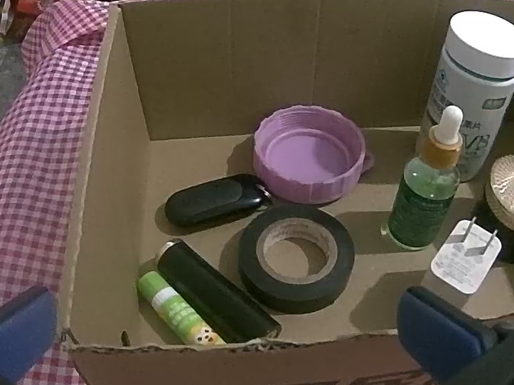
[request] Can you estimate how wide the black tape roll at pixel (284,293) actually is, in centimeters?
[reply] I'd say 6.5 cm.
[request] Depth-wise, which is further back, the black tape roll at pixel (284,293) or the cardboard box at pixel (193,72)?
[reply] The cardboard box, it's more distant.
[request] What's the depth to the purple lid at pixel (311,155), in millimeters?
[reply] Depth: 366 mm.
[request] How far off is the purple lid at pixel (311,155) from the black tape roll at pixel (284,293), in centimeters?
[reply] Around 11.7 cm.
